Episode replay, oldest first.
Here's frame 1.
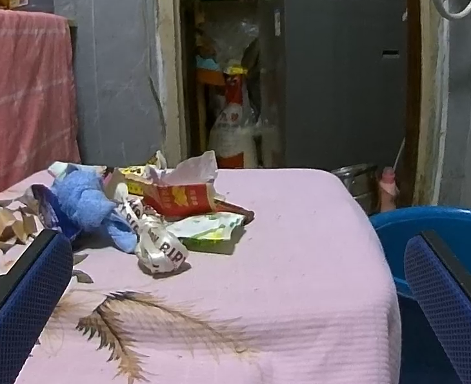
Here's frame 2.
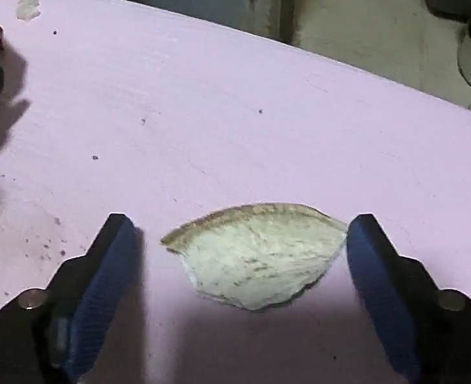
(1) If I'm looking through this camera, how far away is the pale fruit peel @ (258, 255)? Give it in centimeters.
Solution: 12.4 centimeters
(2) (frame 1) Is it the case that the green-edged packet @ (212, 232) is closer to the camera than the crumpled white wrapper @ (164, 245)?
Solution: No
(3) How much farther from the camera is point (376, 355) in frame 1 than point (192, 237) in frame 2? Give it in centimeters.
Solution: 11.6 centimeters
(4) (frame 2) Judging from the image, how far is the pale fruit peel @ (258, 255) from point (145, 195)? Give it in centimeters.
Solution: 4.3 centimeters
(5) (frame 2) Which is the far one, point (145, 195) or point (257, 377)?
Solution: Point (145, 195)
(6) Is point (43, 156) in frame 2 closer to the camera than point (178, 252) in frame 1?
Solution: Yes
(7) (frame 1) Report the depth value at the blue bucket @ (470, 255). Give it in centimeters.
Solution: 53.3 centimeters
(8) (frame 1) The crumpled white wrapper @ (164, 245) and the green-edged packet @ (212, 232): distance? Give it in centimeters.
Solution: 5.9 centimeters
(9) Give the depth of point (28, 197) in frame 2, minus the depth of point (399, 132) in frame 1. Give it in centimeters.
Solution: -125.9 centimeters
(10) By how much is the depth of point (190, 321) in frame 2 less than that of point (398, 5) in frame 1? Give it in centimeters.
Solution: 111.8 centimeters
